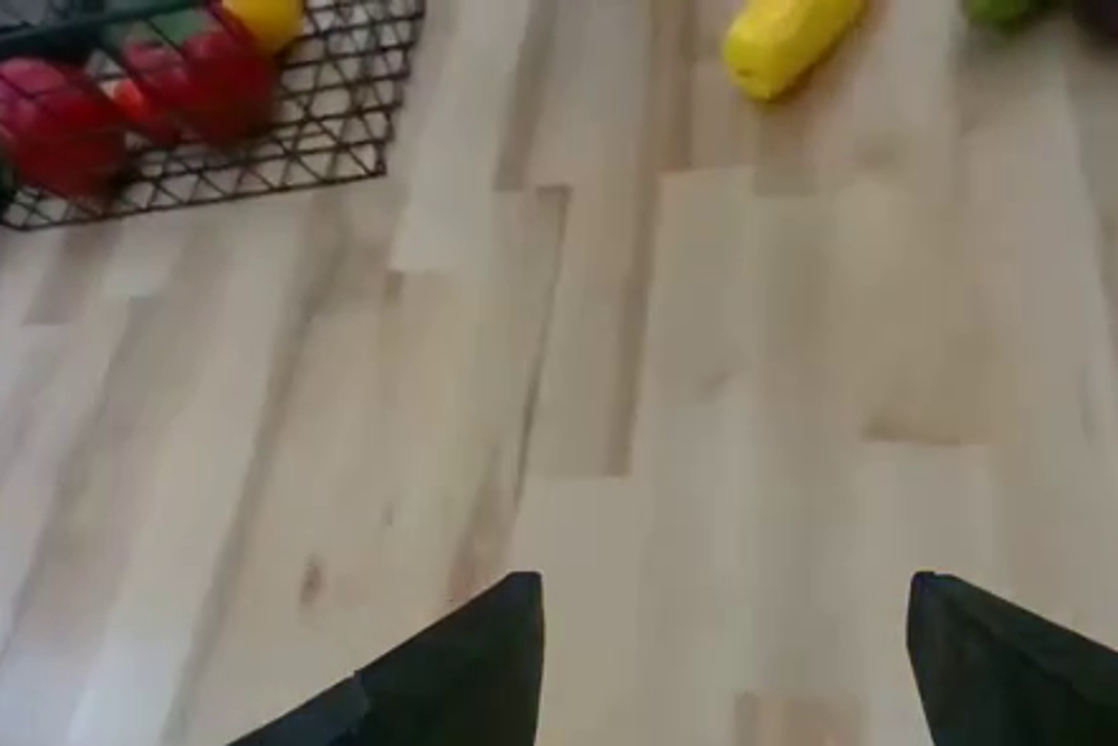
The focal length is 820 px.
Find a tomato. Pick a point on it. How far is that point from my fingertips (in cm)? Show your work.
Where the fingertips would meet: at (731, 606), depth ≈ 11.0 cm
Tomato: at (54, 117), depth ≈ 42.4 cm
Ahead = object depth - fingertip depth = 42.4 - 11.0 = 31.4 cm
Right of the fingertips ≈ -32.4 cm
Down from the fingertips ≈ -20.0 cm
Straight-line distance = √(ahead² + right² + down²) = √(31.4² + (-32.4)² + (-20.0)²) = 49.4 cm
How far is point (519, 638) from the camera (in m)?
0.091
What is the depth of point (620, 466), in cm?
31.9
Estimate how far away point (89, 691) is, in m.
0.327
